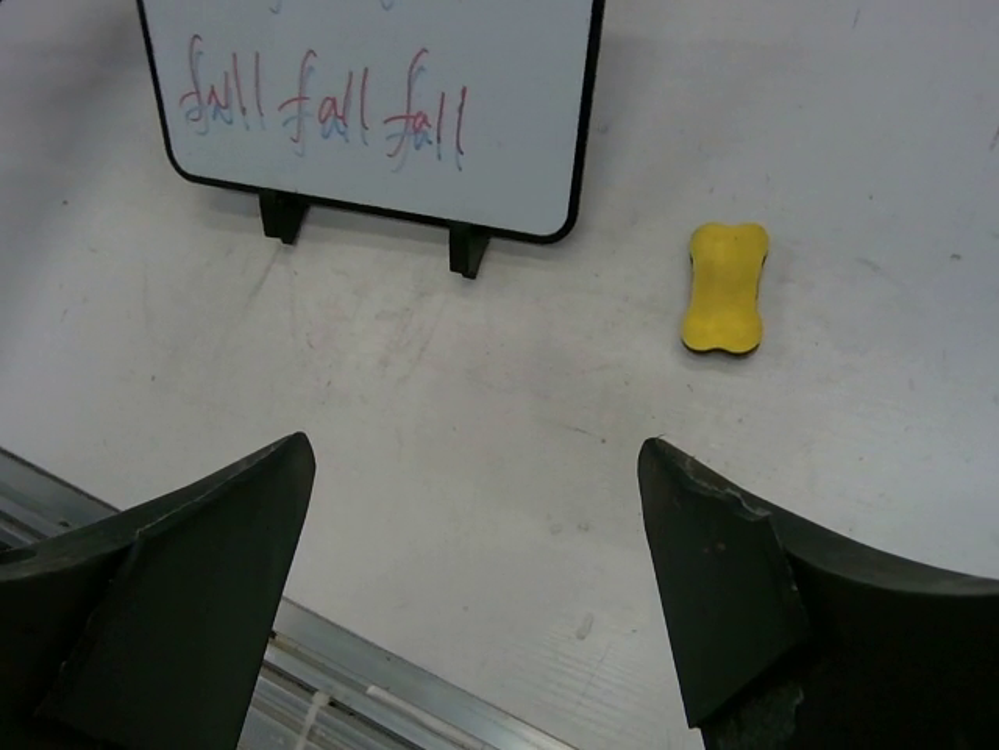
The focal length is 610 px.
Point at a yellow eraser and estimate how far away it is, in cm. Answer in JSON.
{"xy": [723, 319], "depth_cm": 31.8}
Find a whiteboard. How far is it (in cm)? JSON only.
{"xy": [434, 110], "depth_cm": 34.7}
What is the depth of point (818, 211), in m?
0.332
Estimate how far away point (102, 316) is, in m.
0.486
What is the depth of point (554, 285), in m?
0.371
